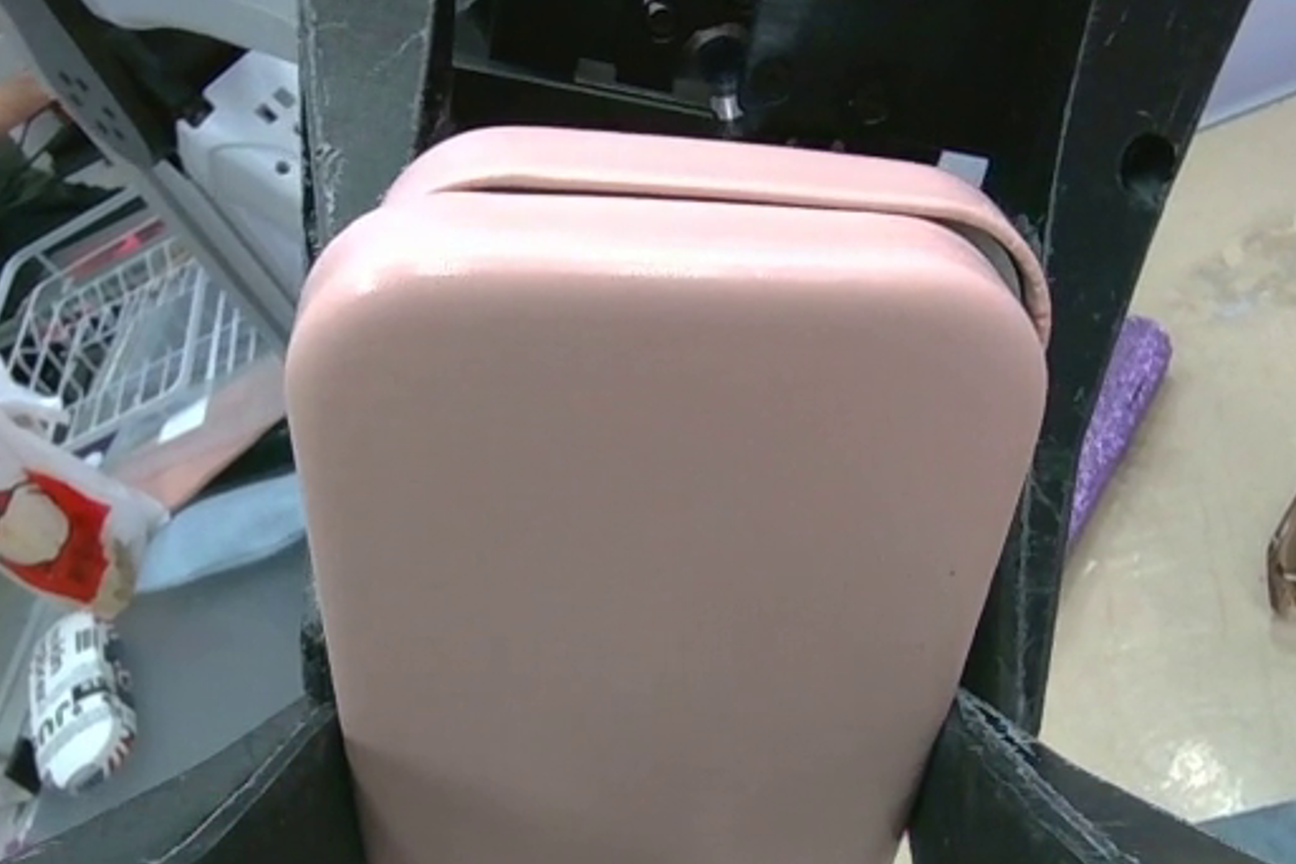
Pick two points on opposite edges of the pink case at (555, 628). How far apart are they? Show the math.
Actual size: about 6.5 cm
Edge pixels: (323, 610), (960, 661)
Size in pixels = sqrt((960 - 323)^2 + (661 - 610)^2) = 639 px
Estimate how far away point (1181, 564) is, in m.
0.482
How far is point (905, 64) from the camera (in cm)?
15.6
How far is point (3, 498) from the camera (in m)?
0.713
